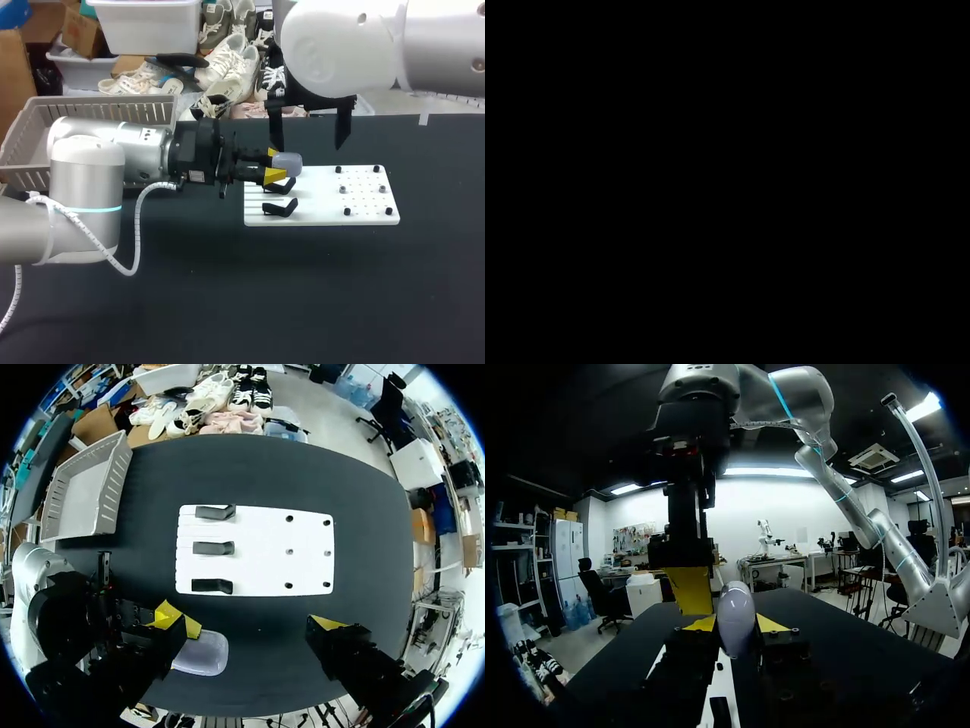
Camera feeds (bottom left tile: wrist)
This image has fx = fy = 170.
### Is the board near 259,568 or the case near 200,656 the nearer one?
the case

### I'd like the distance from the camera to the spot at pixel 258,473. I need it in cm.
about 30.9 cm

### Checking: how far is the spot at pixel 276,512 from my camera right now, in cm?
about 29.4 cm

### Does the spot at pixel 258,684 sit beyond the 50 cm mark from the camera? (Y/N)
N

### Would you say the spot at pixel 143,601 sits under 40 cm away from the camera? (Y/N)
Y

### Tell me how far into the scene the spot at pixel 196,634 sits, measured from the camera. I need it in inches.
about 3.9 in

